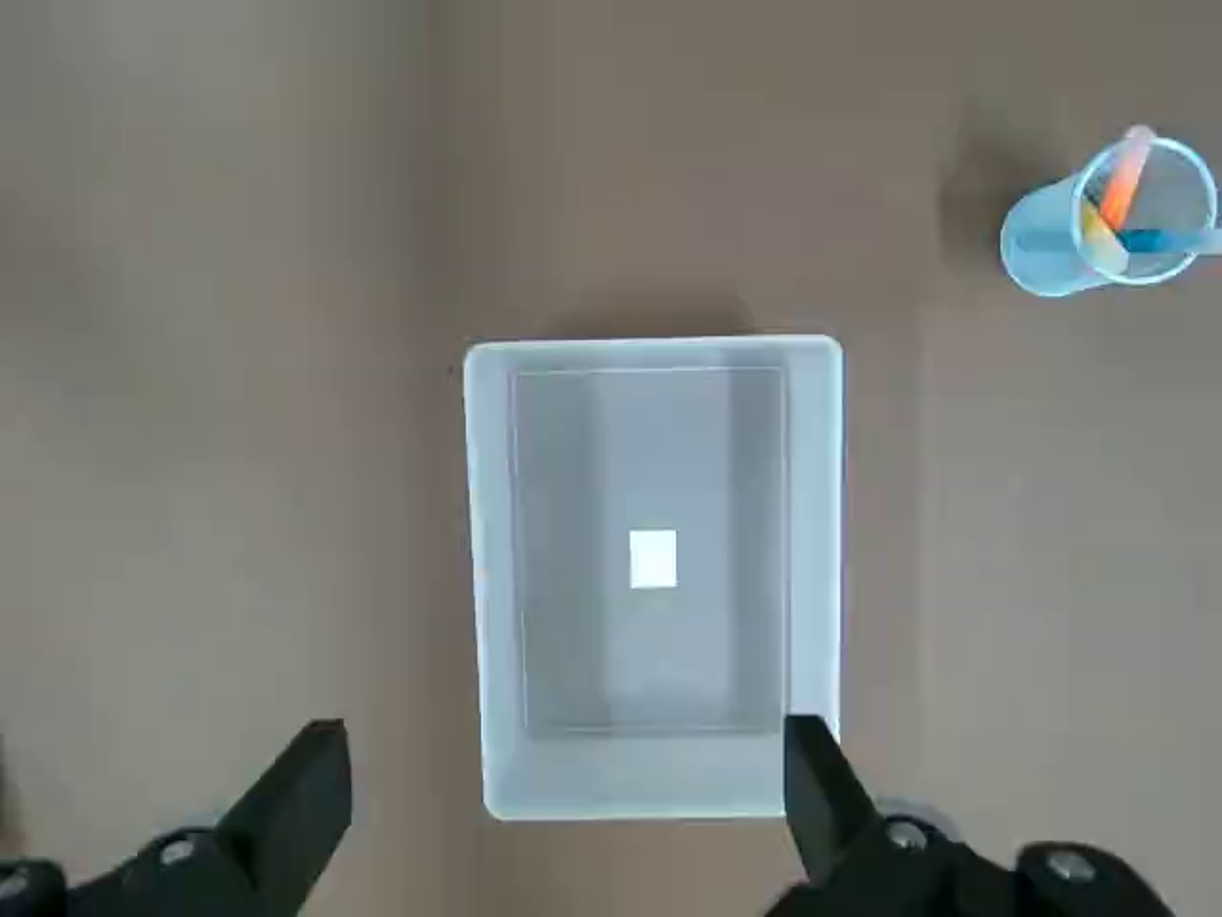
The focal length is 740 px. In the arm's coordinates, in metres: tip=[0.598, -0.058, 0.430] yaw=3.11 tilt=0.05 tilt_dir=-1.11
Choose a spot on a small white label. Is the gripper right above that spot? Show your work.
Small white label: pixel (653, 558)
Spot straight below the gripper: (616, 492)
Offset right in the image: about 0.029 m
Offset up in the image: about -0.052 m
Image right, in the arm's axes = (cos(yaw), sin(yaw)) = (cos(3.11), sin(3.11)) = (-1.000, 0.032)
Image up, in the arm's axes = (-sin(yaw), cos(yaw)) = (-0.032, -1.000)
Move = offset right * image right + offset up * image up = 0.029 * (-1.000, 0.032) + (-0.052) * (-0.032, -1.000) = (-0.027, 0.053) m
Target = tip + move = (0.598, -0.058) + (-0.027, 0.053) = (0.571, -0.005) m
Length of the move = sqrt((-0.027)^2 + 0.053^2) = 0.059 m
Lined up (within 0.02 m)? 0.059 >= 0.02, so no
